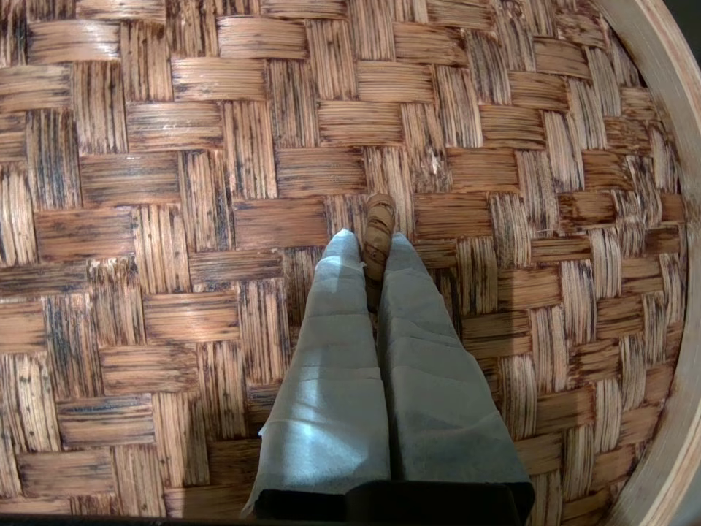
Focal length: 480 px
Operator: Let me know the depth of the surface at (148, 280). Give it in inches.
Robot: ~4.9 inches
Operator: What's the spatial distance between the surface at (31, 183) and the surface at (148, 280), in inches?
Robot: ~1.6 inches
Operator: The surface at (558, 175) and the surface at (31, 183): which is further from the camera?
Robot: The surface at (558, 175)
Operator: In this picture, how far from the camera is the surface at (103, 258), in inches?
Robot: ~4.8 inches
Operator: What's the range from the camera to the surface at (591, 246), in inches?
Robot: ~6.4 inches
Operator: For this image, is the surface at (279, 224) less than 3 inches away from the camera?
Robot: No
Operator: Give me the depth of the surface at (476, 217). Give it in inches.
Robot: ~6.0 inches
